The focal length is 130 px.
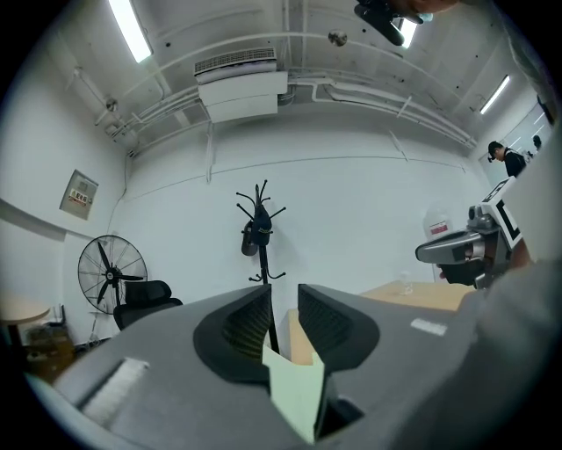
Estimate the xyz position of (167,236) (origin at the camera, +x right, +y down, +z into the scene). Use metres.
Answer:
(-1.164, 0.150, 1.099)

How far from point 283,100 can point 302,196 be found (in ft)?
4.32

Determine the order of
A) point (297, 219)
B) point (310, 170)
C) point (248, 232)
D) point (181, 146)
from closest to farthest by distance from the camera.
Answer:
1. point (248, 232)
2. point (297, 219)
3. point (310, 170)
4. point (181, 146)

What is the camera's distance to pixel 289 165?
51.08 inches

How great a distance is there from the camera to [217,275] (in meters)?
1.00

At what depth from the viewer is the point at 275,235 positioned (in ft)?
3.58

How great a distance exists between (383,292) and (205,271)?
1.44m

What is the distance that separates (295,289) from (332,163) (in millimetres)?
1283

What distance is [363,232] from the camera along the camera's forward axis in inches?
42.47

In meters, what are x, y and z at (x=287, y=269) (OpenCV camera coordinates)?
(0.045, 0.373, 1.011)

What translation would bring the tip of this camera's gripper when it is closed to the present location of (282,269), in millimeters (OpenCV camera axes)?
(-4, 320, 901)

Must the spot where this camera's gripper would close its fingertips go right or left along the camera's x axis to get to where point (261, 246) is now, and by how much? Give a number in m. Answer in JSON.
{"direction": "left", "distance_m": 0.146}

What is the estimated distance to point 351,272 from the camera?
0.98 m

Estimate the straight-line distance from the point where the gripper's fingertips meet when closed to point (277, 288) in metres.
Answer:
0.98

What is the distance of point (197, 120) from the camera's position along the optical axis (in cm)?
148.0

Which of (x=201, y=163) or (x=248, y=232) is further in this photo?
(x=201, y=163)

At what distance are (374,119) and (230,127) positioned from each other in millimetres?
2280

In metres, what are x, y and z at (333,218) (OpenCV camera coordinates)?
(0.452, -0.033, 1.122)

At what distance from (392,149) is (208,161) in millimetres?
2388

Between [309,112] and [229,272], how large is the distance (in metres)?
2.30

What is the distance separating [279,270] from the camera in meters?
1.01

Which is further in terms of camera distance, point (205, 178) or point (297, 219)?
point (205, 178)

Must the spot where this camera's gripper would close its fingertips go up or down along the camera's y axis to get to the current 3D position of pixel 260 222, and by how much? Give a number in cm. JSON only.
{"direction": "up", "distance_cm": 4.9}

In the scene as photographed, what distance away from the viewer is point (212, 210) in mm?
1170

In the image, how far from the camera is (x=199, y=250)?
1.06 meters

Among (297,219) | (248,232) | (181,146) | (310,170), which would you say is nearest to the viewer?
(248,232)

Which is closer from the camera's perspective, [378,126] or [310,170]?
[310,170]
